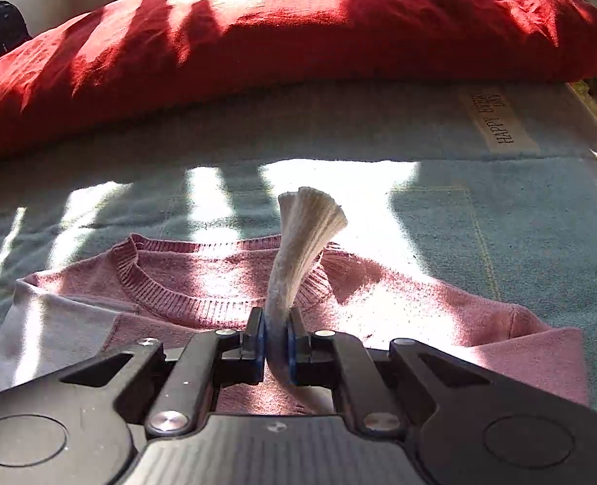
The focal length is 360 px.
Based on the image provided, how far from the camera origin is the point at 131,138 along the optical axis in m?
0.485

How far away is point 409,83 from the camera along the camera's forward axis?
467 mm

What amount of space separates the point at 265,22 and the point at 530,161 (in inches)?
14.99

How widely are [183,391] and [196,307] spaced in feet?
0.739

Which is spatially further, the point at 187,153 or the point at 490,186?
the point at 187,153

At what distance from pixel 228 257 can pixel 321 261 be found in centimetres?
8.1

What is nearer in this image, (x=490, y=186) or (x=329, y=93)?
(x=490, y=186)

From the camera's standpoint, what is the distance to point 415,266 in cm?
29.2

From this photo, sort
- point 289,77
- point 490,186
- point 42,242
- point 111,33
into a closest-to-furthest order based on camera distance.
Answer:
1. point 490,186
2. point 42,242
3. point 289,77
4. point 111,33

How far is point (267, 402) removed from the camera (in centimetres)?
22.3

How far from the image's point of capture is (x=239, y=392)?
230 mm

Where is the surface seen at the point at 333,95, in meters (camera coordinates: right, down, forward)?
(0.049, -0.200, 0.463)

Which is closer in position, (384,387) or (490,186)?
(384,387)

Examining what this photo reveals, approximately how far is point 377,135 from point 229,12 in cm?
28.8

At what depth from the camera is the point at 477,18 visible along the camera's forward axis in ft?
1.329

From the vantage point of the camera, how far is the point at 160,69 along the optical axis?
0.446 metres

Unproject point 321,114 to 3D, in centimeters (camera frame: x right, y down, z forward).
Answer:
(3.0, -16.3, 44.1)

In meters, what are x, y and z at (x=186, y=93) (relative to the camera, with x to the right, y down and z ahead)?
(-0.159, -0.214, 0.470)

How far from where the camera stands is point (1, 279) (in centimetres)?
35.4

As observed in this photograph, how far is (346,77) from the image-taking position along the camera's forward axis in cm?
46.3

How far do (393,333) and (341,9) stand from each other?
1.373 ft

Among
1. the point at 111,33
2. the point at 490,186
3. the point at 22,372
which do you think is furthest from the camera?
the point at 111,33

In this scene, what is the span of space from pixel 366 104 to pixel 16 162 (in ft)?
2.127
